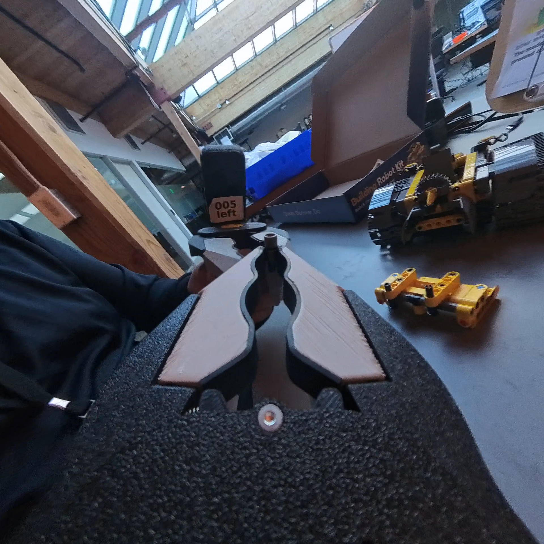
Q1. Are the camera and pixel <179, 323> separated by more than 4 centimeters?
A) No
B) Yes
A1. B) Yes

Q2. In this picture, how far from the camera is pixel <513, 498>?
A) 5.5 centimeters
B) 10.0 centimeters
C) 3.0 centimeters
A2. B) 10.0 centimeters

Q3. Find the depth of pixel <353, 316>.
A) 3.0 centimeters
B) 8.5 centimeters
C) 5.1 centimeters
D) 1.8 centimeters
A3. B) 8.5 centimeters

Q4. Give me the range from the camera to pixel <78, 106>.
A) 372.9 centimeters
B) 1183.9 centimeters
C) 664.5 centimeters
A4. A) 372.9 centimeters

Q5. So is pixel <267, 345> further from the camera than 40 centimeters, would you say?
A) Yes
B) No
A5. B) No

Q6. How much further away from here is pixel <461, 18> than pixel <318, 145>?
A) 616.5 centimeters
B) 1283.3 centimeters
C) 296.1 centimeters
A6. C) 296.1 centimeters

